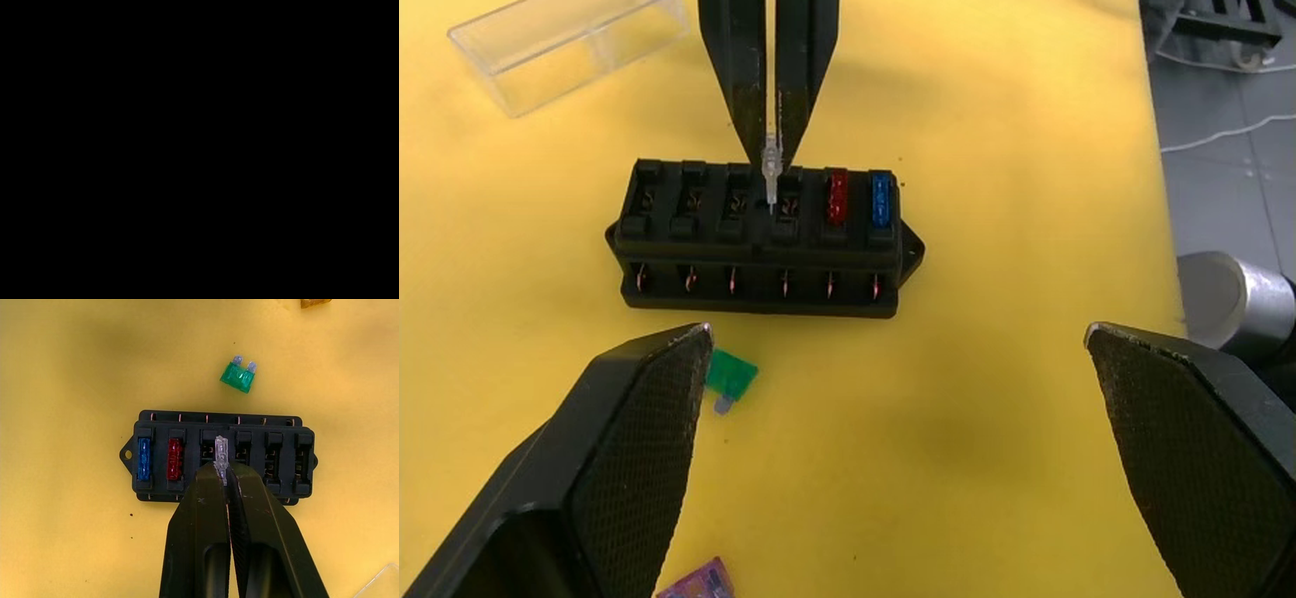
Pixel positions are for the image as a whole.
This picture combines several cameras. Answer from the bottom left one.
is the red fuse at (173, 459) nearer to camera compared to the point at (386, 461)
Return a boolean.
True
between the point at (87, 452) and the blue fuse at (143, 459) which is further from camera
The point at (87, 452) lies farther out.
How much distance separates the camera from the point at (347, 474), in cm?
The point at (347, 474) sits about 15.2 cm away.
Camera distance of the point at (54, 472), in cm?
Maybe 14.0 cm.
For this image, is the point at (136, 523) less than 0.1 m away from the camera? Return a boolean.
False
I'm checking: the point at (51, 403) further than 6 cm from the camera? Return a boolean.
True
